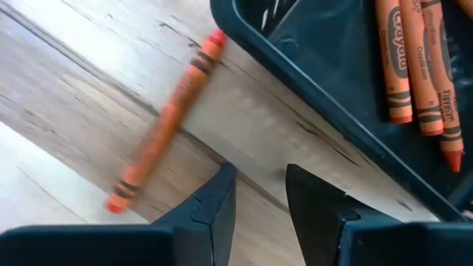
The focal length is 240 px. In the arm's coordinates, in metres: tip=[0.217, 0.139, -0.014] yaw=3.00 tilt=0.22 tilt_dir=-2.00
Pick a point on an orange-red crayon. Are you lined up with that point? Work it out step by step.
Orange-red crayon: at (138, 171)
Going straight down, the gripper lands at: (264, 173)
Gap right in the picture: about -0.054 m
Gap up in the picture: about 0.003 m
Picture right, in the arm's axes = (cos(yaw), sin(yaw)) = (cos(3.00), sin(3.00)) = (-0.990, 0.141)
Picture up, in the arm's axes = (-sin(yaw), cos(yaw)) = (-0.141, -0.990)
Move = gap right * picture right + gap up * picture up = -0.054 * (-0.990, 0.141) + 0.003 * (-0.141, -0.990) = (0.053, -0.011) m
Target = tip + move = (0.217, 0.139) + (0.053, -0.011) = (0.270, 0.128) m
Length of the move = sqrt(0.053^2 + (-0.011)^2) = 0.054 m
Lined up (within 0.02 m)? 0.054 >= 0.02, so no
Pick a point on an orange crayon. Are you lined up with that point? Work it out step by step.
Orange crayon: at (451, 139)
Going straight down, the gripper lands at: (264, 173)
Gap right in the picture: about 0.081 m
Gap up in the picture: about 0.017 m
Picture right, in the arm's axes = (cos(yaw), sin(yaw)) = (cos(3.00), sin(3.00)) = (-0.990, 0.141)
Picture up, in the arm's axes = (-sin(yaw), cos(yaw)) = (-0.141, -0.990)
Move = gap right * picture right + gap up * picture up = 0.081 * (-0.990, 0.141) + 0.017 * (-0.141, -0.990) = (-0.083, -0.005) m
Target = tip + move = (0.217, 0.139) + (-0.083, -0.005) = (0.134, 0.134) m
Length of the move = sqrt((-0.083)^2 + (-0.005)^2) = 0.083 m
Lined up (within 0.02 m)? 0.083 >= 0.02, so no
